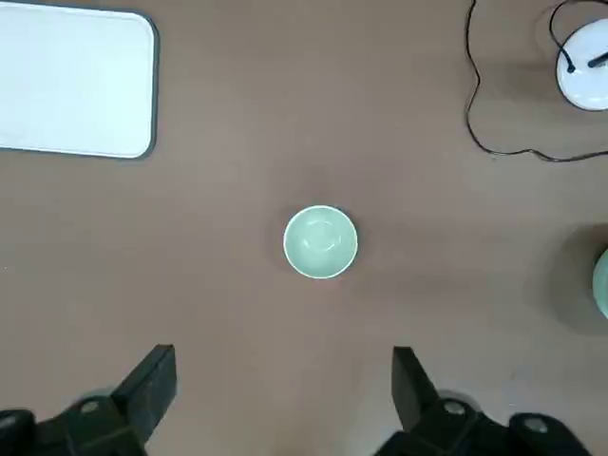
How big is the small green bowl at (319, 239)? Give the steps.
Real size ≈ 12.4 cm
Edge pixels: (283, 242), (357, 242)
Size in the image = 357 - 283 = 74 px
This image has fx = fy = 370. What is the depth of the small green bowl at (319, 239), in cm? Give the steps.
Depth = focal length * real size / size in the image = 370 * 12.4 / 74 = 62.0 cm
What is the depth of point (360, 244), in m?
0.65
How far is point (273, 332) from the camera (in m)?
0.68
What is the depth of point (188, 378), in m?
0.70
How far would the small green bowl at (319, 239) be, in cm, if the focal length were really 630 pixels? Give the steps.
Depth = focal length * real size / size in the image = 630 * 12.4 / 74 = 105.6 cm
